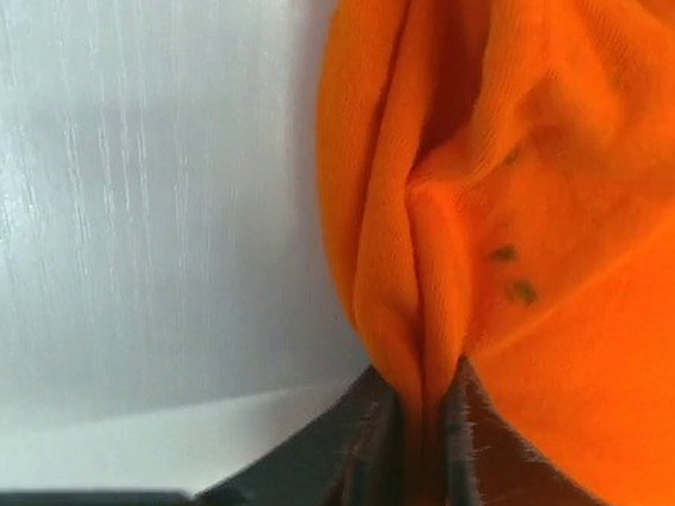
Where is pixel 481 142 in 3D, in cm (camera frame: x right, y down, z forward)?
(2.5, -1.9, 11.3)

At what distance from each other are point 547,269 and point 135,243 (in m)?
0.077

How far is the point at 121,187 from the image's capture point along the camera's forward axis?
11.1cm

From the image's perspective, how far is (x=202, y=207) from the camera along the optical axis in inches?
4.58

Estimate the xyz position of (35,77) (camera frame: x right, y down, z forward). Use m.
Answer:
(-0.041, -0.024, 0.100)

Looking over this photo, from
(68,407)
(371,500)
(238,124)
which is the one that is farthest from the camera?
(68,407)

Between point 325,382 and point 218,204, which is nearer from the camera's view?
point 218,204

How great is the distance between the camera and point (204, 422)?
5.65 inches

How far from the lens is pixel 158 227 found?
117 mm

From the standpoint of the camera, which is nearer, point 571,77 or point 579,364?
point 571,77

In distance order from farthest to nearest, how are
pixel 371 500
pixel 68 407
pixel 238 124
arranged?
pixel 68 407
pixel 238 124
pixel 371 500

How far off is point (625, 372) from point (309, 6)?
4.41 inches

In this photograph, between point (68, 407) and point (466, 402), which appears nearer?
point (466, 402)

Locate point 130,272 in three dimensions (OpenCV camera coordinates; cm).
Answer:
(-3.4, 0.3, 12.0)

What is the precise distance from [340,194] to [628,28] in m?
0.058

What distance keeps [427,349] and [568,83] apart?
55mm

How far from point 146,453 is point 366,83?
0.292ft

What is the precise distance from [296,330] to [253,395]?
1.8 cm

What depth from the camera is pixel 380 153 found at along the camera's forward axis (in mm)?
114

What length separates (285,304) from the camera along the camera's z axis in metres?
0.132

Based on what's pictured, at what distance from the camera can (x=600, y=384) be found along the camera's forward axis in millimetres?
152

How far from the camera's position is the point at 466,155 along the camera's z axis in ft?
0.375

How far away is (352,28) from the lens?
104 mm
